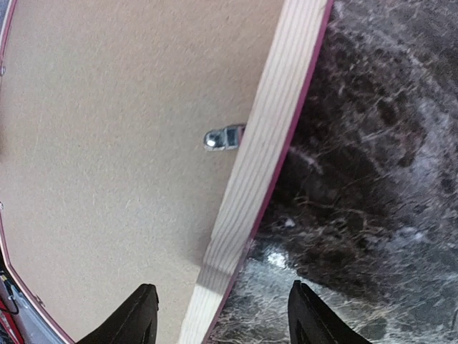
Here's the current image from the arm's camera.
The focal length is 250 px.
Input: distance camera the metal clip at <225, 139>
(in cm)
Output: 9.9 centimetres.
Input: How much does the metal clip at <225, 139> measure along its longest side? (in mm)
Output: 15 millimetres.
